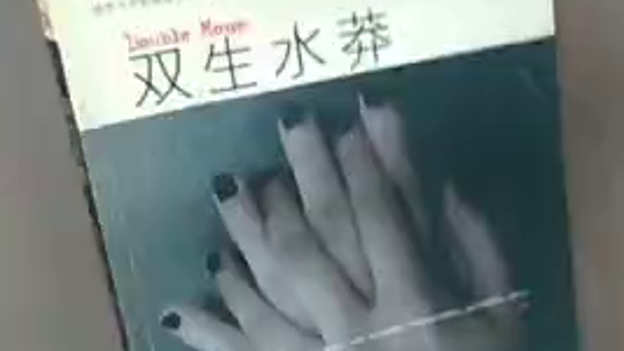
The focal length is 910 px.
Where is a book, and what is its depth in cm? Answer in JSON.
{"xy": [314, 108], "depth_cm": 30.2}
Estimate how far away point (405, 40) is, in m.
0.304
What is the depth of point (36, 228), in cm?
32.2
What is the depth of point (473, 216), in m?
0.328
